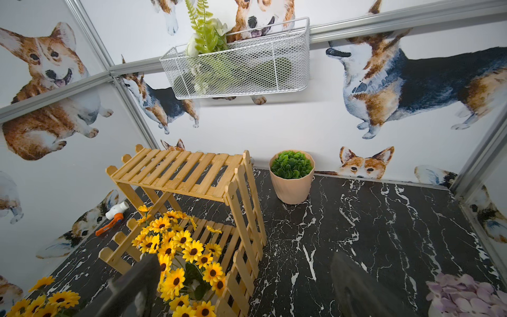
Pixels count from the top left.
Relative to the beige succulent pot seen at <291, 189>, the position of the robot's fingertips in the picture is lower.
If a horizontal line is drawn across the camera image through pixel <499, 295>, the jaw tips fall above it.
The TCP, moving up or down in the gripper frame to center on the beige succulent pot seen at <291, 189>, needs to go 0.215 metres down.
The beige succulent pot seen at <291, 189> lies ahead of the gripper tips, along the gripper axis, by 0.367 metres.
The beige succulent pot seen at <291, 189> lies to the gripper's right.
